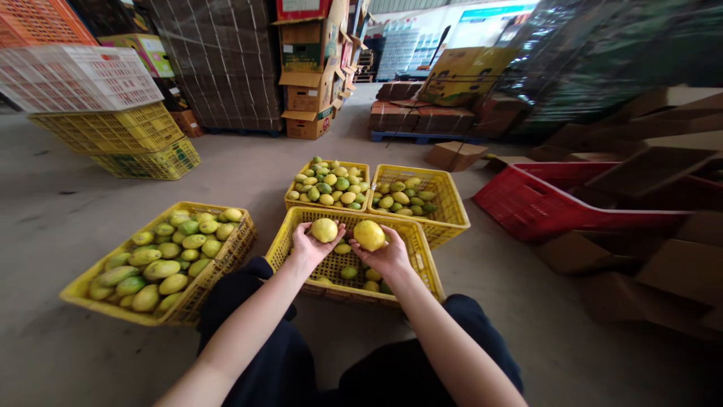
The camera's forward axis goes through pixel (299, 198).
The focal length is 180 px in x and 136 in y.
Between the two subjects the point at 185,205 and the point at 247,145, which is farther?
the point at 247,145

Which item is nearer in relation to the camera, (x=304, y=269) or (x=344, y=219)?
(x=304, y=269)

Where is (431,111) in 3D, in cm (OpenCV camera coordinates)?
(120.5, -106.2, 163.8)

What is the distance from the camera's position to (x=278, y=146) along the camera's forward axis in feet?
6.183

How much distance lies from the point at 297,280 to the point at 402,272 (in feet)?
0.576

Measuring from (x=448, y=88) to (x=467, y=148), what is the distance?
90.2 centimetres

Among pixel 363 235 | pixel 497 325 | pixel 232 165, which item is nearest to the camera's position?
pixel 363 235

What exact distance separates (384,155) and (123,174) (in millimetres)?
2241

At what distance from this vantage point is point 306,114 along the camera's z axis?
1713 millimetres

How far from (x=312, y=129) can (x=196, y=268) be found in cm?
183.5

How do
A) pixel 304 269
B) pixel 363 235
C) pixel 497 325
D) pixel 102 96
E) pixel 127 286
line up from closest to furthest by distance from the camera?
pixel 304 269 < pixel 363 235 < pixel 127 286 < pixel 497 325 < pixel 102 96

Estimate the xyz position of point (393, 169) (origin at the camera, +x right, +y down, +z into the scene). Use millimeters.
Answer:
(543, -232, 1036)

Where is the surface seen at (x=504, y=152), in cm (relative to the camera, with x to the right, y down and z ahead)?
(201.1, -61.4, 176.0)

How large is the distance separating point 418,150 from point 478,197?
867 millimetres

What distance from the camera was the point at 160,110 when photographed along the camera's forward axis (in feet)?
4.003

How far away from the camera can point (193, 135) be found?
7.120ft

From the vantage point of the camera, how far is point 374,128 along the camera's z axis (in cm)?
177.3

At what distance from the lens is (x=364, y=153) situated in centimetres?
161.1

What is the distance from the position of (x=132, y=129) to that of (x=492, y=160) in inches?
107.68

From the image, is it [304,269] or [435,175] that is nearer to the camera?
[304,269]

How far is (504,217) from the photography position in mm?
1040

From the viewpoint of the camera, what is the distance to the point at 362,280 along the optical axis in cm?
72.7

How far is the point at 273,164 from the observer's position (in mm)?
1535
